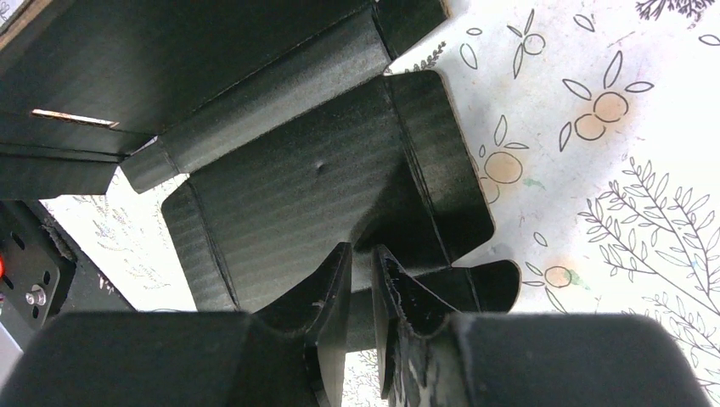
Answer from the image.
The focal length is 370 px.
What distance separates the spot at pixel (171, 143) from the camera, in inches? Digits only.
7.0
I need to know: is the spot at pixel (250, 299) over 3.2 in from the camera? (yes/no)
yes
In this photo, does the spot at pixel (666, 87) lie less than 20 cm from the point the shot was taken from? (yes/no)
yes
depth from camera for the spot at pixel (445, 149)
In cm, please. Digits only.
13.5
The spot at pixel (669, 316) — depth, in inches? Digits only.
4.6
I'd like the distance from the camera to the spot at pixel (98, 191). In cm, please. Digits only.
19.8
